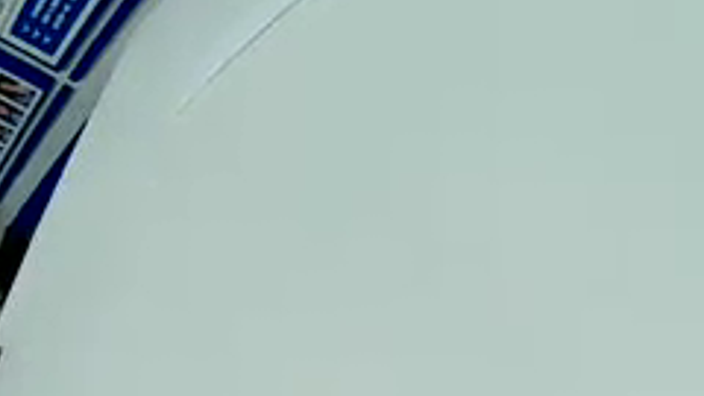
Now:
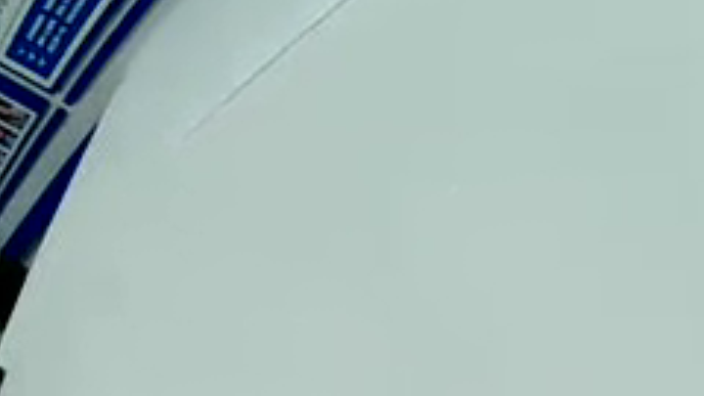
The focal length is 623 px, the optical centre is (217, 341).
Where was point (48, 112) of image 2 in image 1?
[53, 89]
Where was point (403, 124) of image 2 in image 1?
[387, 93]
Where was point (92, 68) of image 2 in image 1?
[97, 45]
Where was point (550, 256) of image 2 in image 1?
[531, 228]
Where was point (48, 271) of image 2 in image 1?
[46, 248]
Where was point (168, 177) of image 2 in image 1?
[161, 152]
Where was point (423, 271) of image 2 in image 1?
[401, 244]
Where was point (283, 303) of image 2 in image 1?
[262, 278]
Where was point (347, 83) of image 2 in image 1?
[335, 53]
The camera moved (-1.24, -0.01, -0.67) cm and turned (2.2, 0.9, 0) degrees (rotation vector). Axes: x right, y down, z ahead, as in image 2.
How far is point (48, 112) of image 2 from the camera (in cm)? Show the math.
In image 1: (53, 89)
Lens distortion: too large to triangulate
Estimated depth ≈ 285.0 cm
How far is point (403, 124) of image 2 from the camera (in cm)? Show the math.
In image 1: (387, 93)
Lens distortion: too large to triangulate
Estimated depth ≈ 23.1 cm
